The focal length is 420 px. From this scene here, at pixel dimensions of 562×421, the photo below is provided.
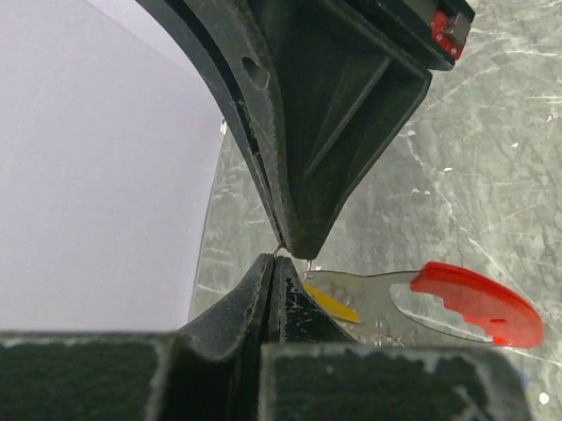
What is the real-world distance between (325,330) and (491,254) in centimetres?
33.3

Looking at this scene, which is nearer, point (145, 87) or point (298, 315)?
point (298, 315)

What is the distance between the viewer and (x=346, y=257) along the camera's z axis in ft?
1.58

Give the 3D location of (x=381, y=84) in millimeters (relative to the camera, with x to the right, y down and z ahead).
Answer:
(35, -44, 146)

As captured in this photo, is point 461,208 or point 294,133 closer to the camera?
point 294,133

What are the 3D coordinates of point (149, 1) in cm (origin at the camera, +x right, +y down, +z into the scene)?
(-3.6, -5.7, 11.6)

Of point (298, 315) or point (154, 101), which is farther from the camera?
point (154, 101)

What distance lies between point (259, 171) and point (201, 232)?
2.046ft

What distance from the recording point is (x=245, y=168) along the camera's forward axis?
711 millimetres

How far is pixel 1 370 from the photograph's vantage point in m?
0.03

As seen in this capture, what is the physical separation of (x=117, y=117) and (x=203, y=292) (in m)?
0.31

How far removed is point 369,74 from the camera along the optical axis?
0.423 ft

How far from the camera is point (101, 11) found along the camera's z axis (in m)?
0.69

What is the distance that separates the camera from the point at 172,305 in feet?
2.21

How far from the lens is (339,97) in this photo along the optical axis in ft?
0.44

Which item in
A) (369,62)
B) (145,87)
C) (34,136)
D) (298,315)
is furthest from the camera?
(145,87)

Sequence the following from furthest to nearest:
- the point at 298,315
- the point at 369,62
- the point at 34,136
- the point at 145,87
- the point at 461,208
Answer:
the point at 145,87, the point at 34,136, the point at 461,208, the point at 369,62, the point at 298,315

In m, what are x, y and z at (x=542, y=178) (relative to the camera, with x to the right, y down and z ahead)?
(0.230, -0.029, 0.358)

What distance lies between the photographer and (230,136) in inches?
31.15

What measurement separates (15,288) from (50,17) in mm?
396

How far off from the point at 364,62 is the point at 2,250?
1.773ft

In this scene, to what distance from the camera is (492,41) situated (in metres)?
0.45
